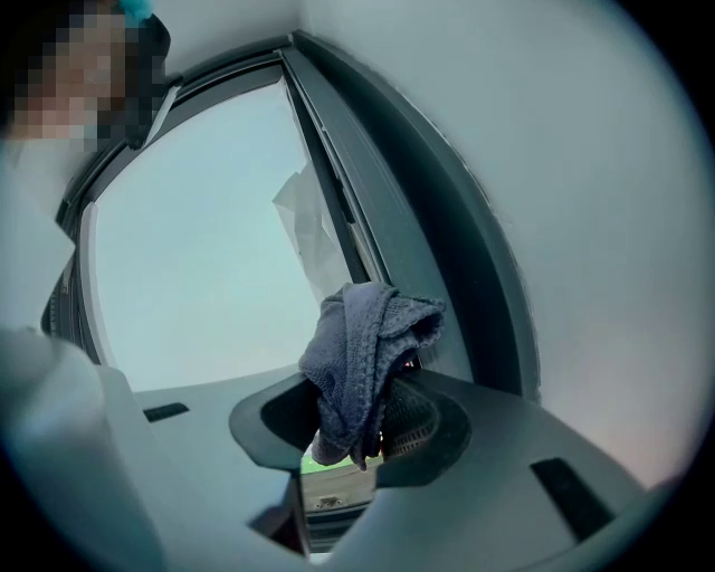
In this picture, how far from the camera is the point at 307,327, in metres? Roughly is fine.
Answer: 0.25 meters.
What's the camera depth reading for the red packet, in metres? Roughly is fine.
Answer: This photo doesn't show any red packet.
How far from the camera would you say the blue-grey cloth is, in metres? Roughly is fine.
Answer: 0.07 meters.
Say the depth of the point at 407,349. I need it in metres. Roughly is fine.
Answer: 0.07 meters.
